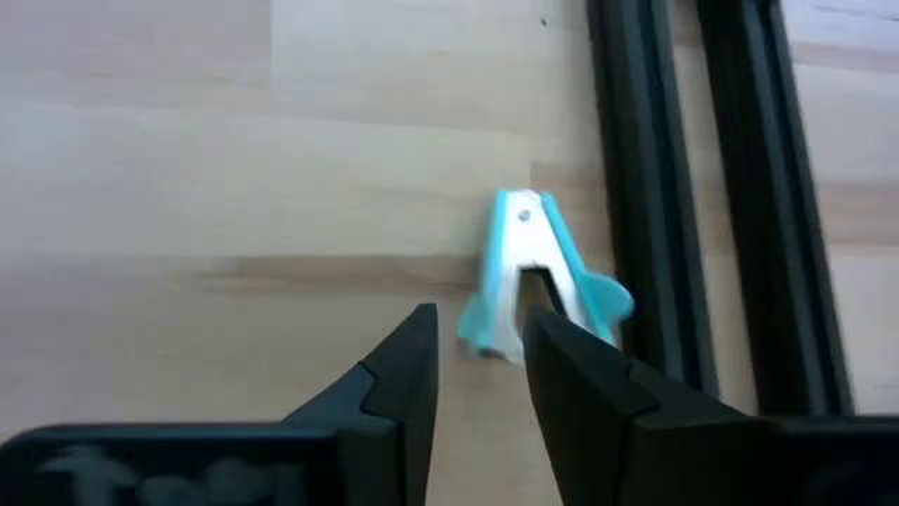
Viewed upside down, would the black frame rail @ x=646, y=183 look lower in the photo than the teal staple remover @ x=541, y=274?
Yes
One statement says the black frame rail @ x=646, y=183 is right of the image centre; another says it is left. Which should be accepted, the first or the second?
The first
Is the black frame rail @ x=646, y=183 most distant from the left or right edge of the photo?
Left
